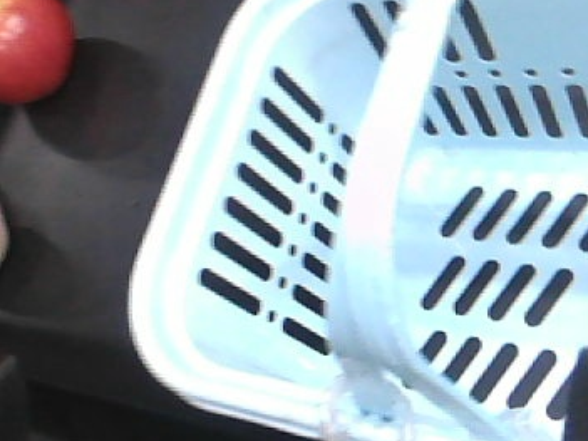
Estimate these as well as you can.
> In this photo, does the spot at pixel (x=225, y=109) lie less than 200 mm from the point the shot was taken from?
No
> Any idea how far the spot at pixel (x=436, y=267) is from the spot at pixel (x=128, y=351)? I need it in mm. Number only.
204
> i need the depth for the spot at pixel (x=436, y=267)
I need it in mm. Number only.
427
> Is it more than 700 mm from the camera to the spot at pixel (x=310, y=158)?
No
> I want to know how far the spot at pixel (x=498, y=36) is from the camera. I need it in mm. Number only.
347
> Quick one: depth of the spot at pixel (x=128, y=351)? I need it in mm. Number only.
514
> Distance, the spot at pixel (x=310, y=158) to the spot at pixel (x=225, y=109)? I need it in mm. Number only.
58
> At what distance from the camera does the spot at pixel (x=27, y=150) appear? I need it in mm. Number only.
651
